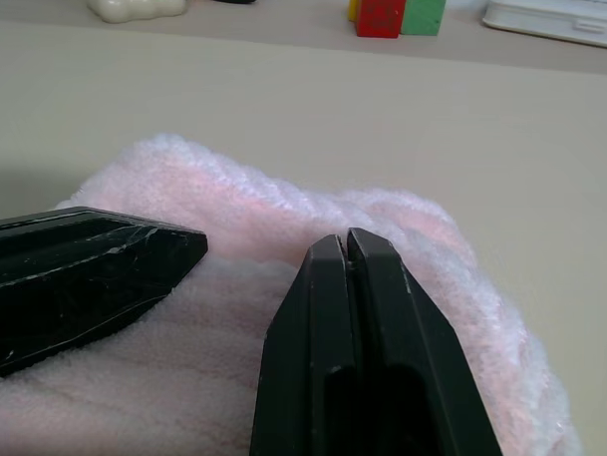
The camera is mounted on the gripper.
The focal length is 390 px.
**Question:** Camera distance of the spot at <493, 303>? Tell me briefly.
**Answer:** The camera depth at the spot at <493, 303> is 8.6cm.

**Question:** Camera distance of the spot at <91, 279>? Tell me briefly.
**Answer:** The camera depth at the spot at <91, 279> is 8.0cm.

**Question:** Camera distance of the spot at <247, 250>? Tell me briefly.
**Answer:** The camera depth at the spot at <247, 250> is 11.3cm.

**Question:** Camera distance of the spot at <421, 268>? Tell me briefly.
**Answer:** The camera depth at the spot at <421, 268> is 9.7cm.

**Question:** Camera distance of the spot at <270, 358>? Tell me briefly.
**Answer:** The camera depth at the spot at <270, 358> is 6.1cm.

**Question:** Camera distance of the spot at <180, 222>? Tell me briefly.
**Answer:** The camera depth at the spot at <180, 222> is 11.4cm.

